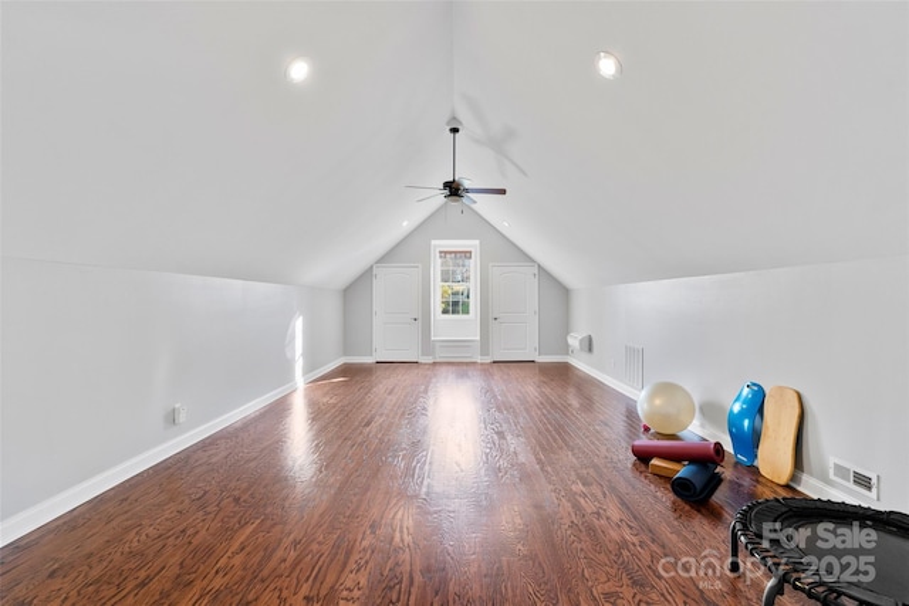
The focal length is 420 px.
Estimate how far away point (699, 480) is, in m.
2.623
